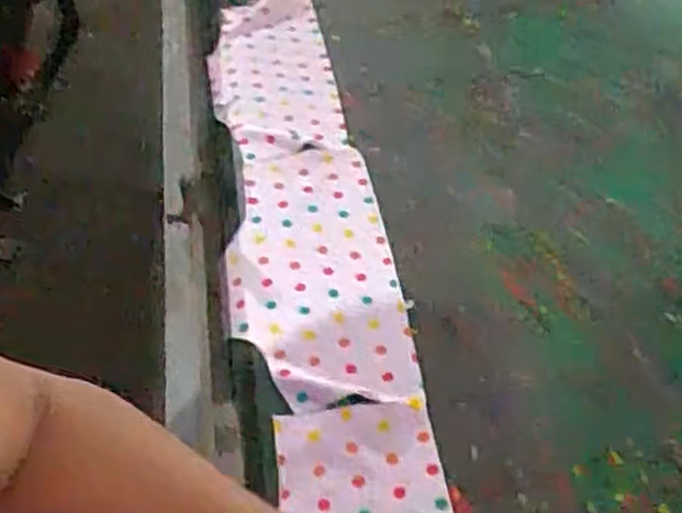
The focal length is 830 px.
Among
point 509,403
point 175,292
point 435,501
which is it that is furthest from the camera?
point 175,292

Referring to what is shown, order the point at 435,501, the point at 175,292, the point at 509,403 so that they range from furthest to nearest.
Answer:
the point at 175,292 → the point at 509,403 → the point at 435,501

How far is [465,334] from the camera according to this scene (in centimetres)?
72.6

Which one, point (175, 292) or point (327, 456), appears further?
point (175, 292)

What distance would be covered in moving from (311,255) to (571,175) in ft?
1.488

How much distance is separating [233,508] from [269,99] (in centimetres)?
62.2

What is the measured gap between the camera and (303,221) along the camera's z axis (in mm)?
831

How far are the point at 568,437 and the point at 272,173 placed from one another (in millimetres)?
407

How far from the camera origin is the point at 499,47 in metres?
1.037

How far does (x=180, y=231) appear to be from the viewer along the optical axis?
82.2 cm

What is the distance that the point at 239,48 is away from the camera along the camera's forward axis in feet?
3.459

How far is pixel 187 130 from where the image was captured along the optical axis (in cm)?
93.4

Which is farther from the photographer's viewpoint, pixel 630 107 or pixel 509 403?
pixel 630 107

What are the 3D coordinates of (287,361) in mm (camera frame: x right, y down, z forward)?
(-46, 89, 705)

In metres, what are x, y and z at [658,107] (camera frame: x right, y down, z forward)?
(0.412, -0.194, 1.075)

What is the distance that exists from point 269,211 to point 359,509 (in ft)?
1.094

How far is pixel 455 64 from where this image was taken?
996 mm

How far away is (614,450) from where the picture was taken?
641mm

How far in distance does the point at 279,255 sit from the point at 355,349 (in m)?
0.136

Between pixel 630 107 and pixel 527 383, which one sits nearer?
pixel 527 383

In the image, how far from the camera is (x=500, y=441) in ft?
2.131

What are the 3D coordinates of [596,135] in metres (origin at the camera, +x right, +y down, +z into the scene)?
(0.335, -0.158, 1.084)

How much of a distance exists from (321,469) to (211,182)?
360 millimetres
